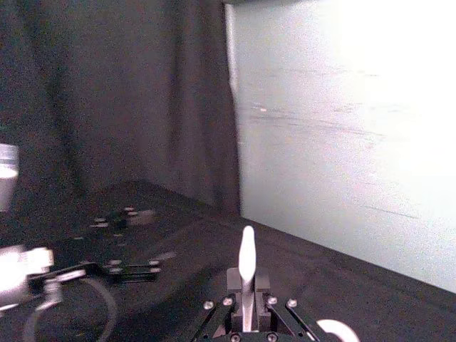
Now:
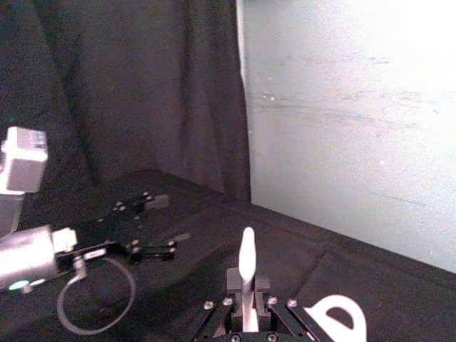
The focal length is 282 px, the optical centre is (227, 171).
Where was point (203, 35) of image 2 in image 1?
[193, 45]
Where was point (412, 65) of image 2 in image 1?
[401, 78]
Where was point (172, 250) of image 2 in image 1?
[155, 270]
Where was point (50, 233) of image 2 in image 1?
[22, 253]
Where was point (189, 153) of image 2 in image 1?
[178, 164]
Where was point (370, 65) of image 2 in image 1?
[360, 77]
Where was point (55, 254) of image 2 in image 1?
[28, 276]
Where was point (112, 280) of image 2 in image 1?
[92, 300]
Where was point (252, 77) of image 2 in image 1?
[243, 87]
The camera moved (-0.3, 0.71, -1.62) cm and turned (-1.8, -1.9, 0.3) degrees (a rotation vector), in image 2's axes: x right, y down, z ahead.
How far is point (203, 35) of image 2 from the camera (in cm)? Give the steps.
Match in image 1: (193, 45)
Lens distortion: small
Corrected for the turn = (193, 45) rotated by (1.8, 1.9, -0.3) degrees = (201, 35)
Parallax in x = 201 - 203 = -2 px, too small to triangulate
Depth ≈ 80.9 cm
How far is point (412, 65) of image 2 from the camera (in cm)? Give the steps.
Match in image 1: (401, 78)
Lens distortion: small
Corrected for the turn = (401, 78) rotated by (1.8, 1.9, -0.3) degrees = (416, 65)
Parallax in x = 416 - 412 = 4 px, too small to triangulate
Depth ≈ 60.7 cm
